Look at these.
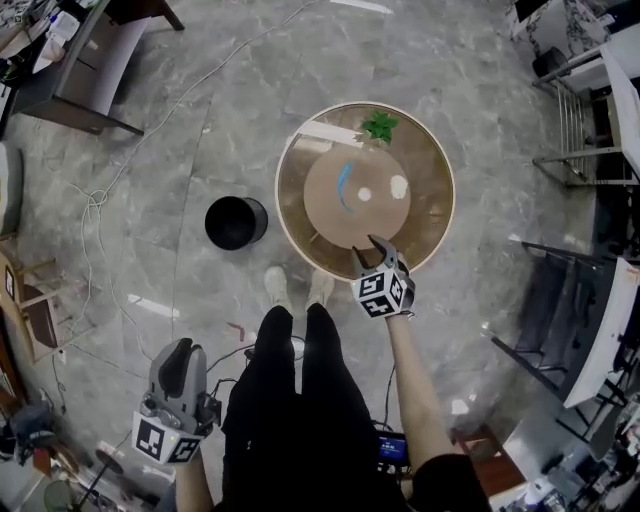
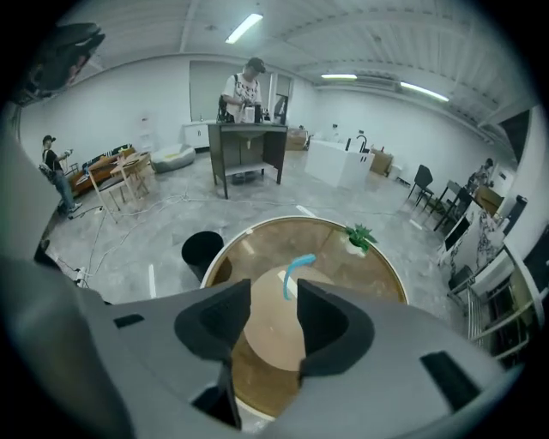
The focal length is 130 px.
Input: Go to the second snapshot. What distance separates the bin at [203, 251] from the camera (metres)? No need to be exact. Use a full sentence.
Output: The bin at [203, 251] sits 0.7 metres from the camera.
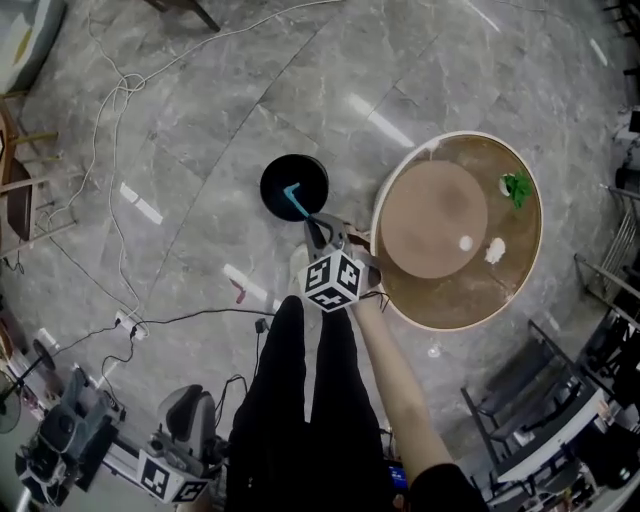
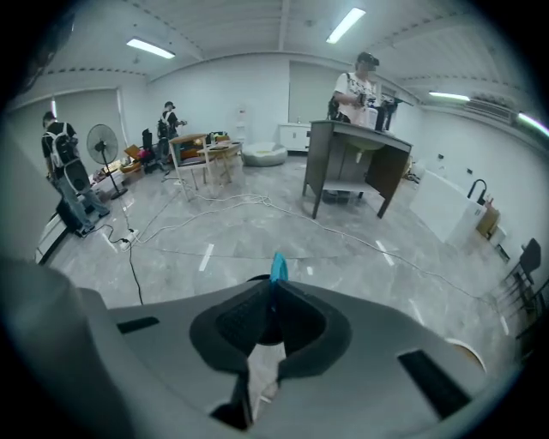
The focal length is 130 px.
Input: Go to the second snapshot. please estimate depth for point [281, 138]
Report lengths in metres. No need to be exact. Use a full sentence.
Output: The camera sees point [281, 138] at a depth of 1.3 metres.
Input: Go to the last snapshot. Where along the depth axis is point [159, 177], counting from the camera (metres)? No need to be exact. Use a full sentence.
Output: Point [159, 177] has a depth from the camera of 2.1 metres.
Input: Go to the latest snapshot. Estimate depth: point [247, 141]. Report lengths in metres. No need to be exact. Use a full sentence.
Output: The estimated depth of point [247, 141] from the camera is 3.1 metres.
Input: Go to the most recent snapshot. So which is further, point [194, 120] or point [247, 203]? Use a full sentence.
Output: Checking point [194, 120] against point [247, 203], the farther from the camera turns out to be point [194, 120].
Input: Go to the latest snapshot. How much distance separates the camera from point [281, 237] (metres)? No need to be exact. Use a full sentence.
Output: From where the picture was taken, point [281, 237] is about 0.9 metres away.
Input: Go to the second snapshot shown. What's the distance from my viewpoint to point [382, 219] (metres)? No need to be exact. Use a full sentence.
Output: Relative to the camera, point [382, 219] sits at a depth of 1.3 metres.
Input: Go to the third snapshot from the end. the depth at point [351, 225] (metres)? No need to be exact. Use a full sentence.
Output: Measured from the camera, point [351, 225] is 1.2 metres away.
